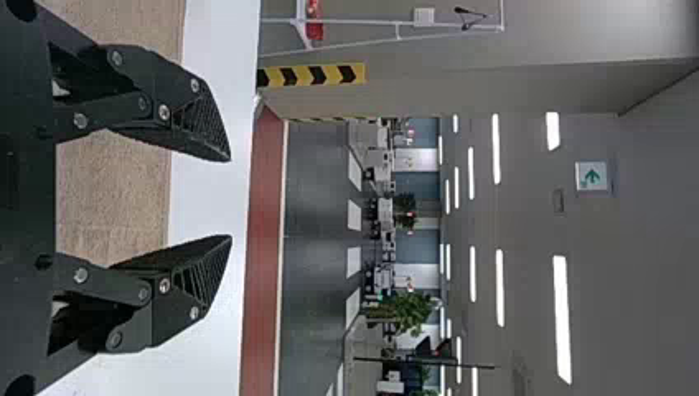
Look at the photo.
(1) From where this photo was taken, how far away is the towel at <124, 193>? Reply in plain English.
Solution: 0.31 m or so.
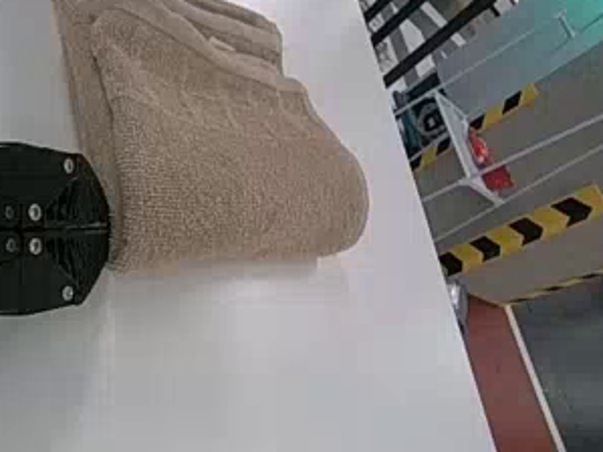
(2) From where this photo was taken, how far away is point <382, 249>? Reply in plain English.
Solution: 0.39 m or so.
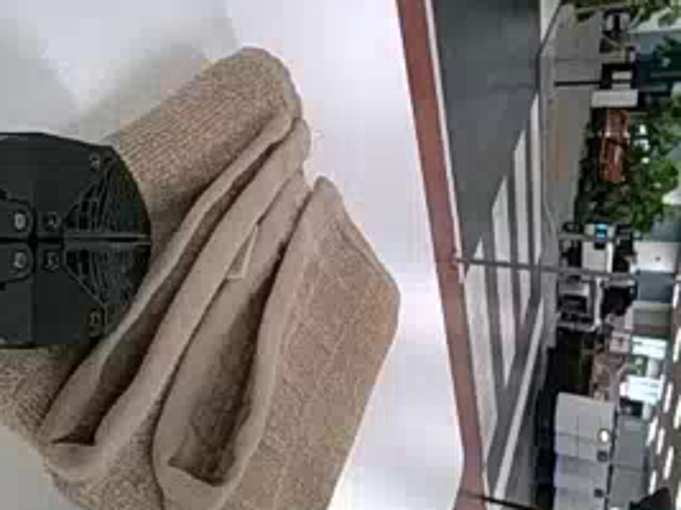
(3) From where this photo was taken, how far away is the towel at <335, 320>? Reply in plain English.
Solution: 0.31 m or so.
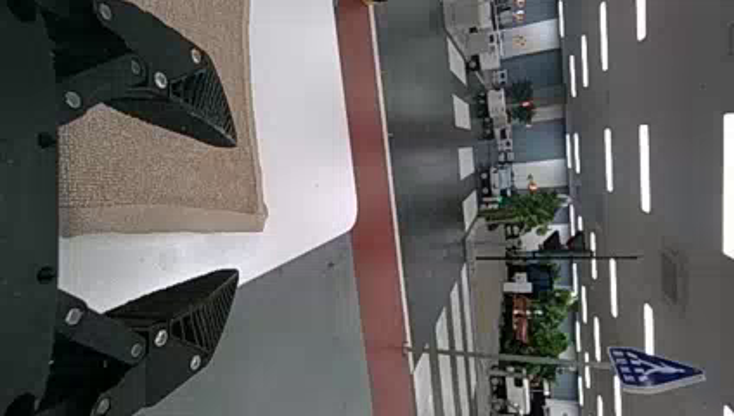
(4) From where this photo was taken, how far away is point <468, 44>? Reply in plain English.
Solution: 7.99 m or so.
